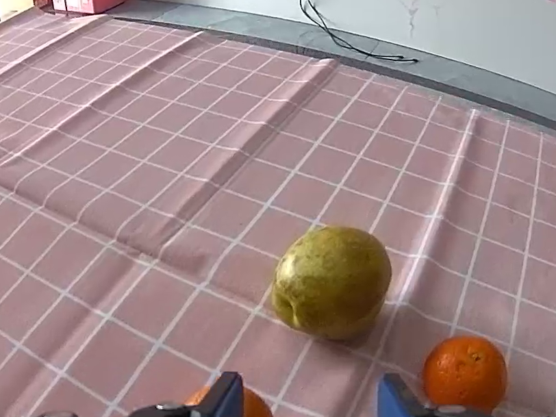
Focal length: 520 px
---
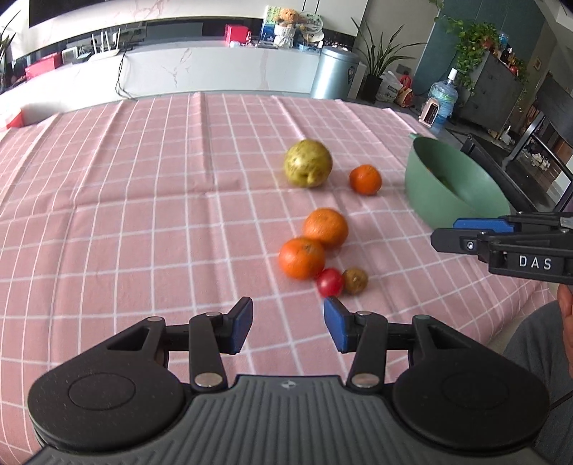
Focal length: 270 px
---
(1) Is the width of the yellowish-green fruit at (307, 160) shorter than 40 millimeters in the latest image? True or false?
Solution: False.
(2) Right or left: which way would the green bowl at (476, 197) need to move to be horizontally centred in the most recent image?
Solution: left
